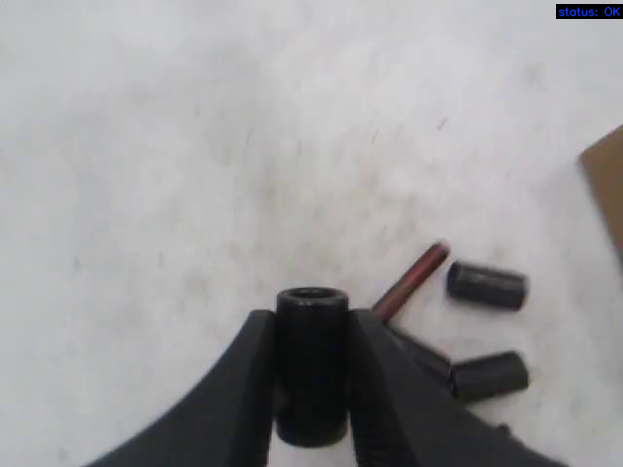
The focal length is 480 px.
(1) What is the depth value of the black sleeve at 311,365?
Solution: 10.7 cm
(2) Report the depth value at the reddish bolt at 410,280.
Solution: 23.2 cm
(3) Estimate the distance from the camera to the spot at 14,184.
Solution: 23.8 cm
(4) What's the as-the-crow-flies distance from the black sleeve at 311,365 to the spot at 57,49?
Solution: 22.7 cm
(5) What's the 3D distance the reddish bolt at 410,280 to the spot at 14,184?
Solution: 20.0 cm
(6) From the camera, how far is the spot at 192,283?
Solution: 23.4 cm
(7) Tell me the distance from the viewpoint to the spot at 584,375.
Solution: 23.6 cm
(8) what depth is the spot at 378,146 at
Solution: 25.0 cm
